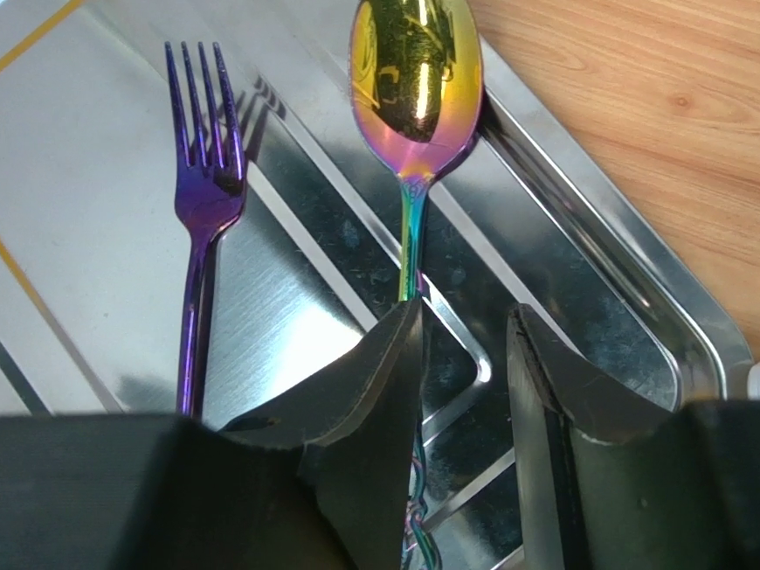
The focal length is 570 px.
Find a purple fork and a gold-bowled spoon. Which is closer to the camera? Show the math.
Purple fork: at (203, 190), depth ≈ 19.0 cm
Gold-bowled spoon: at (417, 59), depth ≈ 16.2 cm
Compare the depths: 16.2 < 19.0
Answer: gold-bowled spoon
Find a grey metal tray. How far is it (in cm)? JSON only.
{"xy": [44, 203], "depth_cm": 19.6}
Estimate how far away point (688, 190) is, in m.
0.182
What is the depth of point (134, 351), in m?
0.189
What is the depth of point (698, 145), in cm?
18.3
